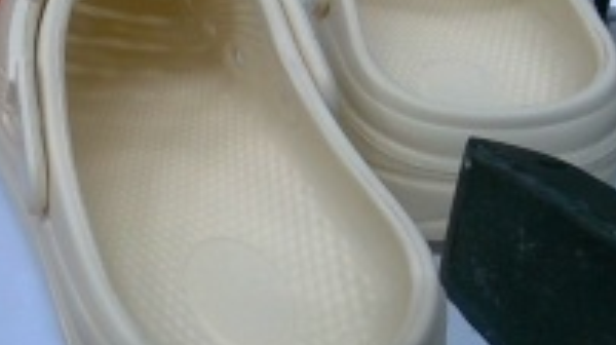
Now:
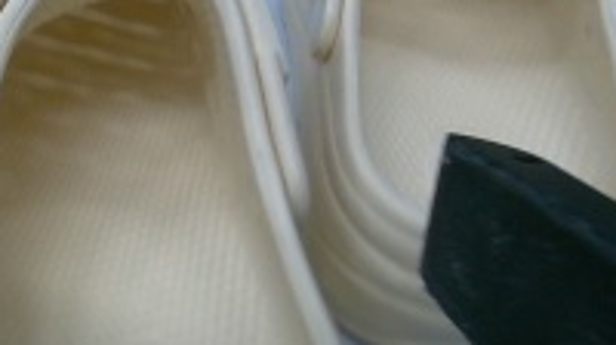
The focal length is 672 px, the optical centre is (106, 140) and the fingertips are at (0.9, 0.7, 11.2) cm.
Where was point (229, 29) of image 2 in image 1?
out of view
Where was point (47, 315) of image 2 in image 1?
[121, 229]
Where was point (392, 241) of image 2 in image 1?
[410, 130]
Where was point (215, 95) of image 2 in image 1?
[235, 50]
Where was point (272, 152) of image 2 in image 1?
[302, 63]
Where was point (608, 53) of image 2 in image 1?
out of view
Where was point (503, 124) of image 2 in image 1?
[481, 51]
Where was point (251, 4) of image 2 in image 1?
out of view
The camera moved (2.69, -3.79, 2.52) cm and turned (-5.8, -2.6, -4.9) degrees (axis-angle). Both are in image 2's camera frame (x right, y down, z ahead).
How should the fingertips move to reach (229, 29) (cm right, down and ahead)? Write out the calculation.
Match in image 1: out of view, so can't triangulate
Depth by eye ≈ 16.3 cm
Right of the camera = (x - centre x) · depth / focal length = (229 - 106) · 16.3 / 672 = 3.0 cm
Down from the camera = (y - centre y) · depth / focal length = (29 - 140) · 16.3 / 672 = -2.7 cm
Offset = (right, down, depth) - fingertips = (3.0, -2.7, 16.3) - (0.9, 0.7, 11.2) = (2.1, -3.4, 5.1) cm
If I closed now, would that point be between the fingertips? no
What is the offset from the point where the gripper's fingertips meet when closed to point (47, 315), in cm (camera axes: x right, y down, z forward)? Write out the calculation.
Match in image 1: (121, 229)
Lens distortion: small
With the camera's turn undone = (121, 229) rotated by (5.8, 2.6, 4.9) degrees = (147, 163)
Disparity in y = 163 - 315 = -152 px
Pixels from centre = 163 - 140 = 23 px
Depth = (focal length · move down - pixels from centre · move ahead) / disparity = (672 · (-3.79) - 23 · 2.52) / (-152) = (-2546.88 - 57.96) / (-152) = -2604.84 / (-152) = 17.1 cm
Right of the camera = (x - centre x) · depth / focal length = (47 - 106) · 17.1 / 672 = -1.5 cm
Down from the camera = (y - centre y) · depth / focal length = (315 - 140) · 17.1 / 672 = 4.5 cm
Offset = (right, down, depth) - fingertips = (-1.5, 4.5, 17.1) - (0.9, 0.7, 11.2) = (-2.4, 3.8, 5.9) cm
If I closed now, would that point be between the fingertips? no
